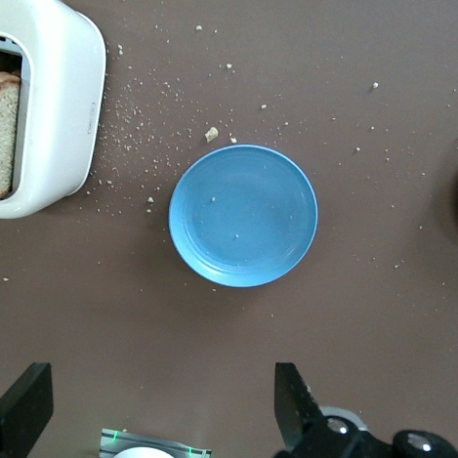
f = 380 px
[request] Would the toaster be on the left or right hand side of a person looking over the camera's shoulder?
[reply] Left
[request] As seen from the camera, a string stretched from the gripper to the toaster would run in which direction, right or left?
[reply] Left
